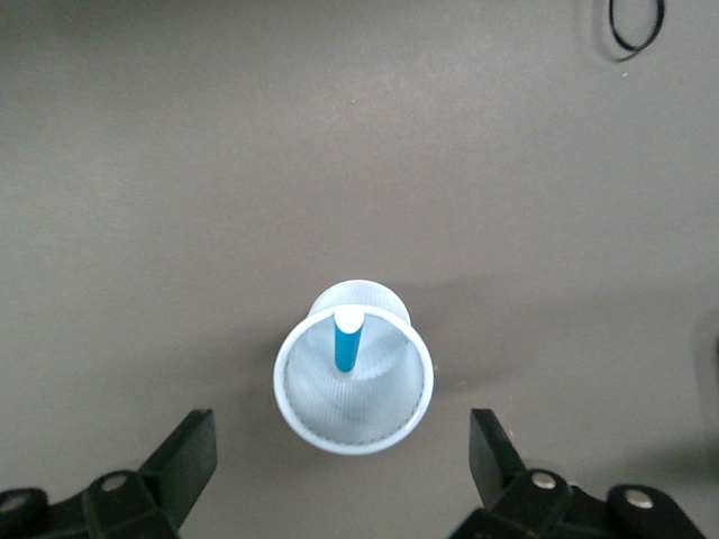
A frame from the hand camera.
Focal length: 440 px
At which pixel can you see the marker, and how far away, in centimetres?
(347,343), 23.2 centimetres
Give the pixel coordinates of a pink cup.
I can't see the pink cup here.
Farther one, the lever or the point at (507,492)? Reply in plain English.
There isn't a lever in this view.
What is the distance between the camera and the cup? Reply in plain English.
Depth: 25.6 centimetres.
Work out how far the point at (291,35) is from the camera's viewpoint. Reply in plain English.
Close to 30.9 centimetres.
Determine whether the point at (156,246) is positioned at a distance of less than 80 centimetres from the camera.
Yes.
